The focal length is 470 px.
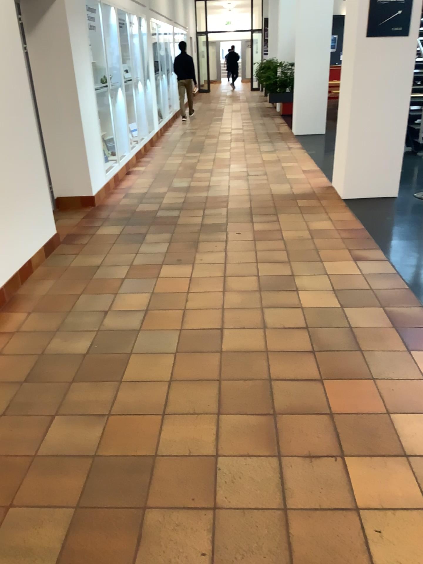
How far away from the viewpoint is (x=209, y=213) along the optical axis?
483 cm

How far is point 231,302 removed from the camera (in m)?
3.13

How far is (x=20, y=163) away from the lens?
3492mm

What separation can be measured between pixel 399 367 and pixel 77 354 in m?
1.72

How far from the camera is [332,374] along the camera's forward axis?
238 cm

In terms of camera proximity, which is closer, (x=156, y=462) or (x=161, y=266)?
(x=156, y=462)

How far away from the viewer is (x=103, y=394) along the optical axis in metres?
2.30

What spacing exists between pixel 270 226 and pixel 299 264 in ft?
2.92

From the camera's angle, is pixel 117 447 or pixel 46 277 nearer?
pixel 117 447

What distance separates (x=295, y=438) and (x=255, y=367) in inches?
21.0

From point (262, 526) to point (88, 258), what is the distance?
281 centimetres

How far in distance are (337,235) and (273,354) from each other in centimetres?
197

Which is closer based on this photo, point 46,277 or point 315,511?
point 315,511

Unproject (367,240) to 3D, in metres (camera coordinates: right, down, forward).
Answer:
(1.37, -0.31, 4.10)

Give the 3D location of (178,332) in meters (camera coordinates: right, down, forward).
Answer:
(-0.19, 0.34, 2.81)

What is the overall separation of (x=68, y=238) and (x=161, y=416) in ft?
8.86

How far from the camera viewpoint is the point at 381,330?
108 inches

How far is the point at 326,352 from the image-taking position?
101 inches

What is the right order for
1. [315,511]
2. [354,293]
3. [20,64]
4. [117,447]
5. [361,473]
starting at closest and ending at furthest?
[315,511]
[361,473]
[117,447]
[354,293]
[20,64]

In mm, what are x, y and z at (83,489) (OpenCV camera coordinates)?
(-480, 807, 1782)

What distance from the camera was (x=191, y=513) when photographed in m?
1.66

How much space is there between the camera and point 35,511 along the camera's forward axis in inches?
67.2

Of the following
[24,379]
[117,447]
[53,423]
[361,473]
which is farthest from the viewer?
[24,379]
